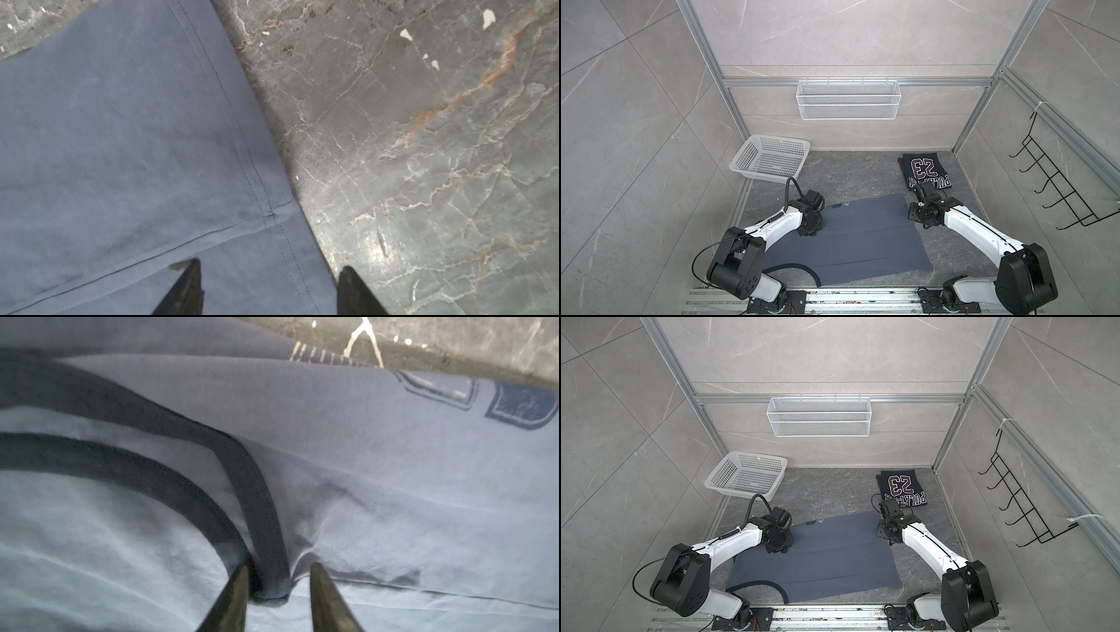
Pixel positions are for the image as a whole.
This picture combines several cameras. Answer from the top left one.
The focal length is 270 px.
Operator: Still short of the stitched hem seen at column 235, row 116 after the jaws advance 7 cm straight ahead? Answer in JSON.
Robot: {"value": true}
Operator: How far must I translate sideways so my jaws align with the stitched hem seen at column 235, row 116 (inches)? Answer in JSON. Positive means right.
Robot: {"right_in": -0.8}
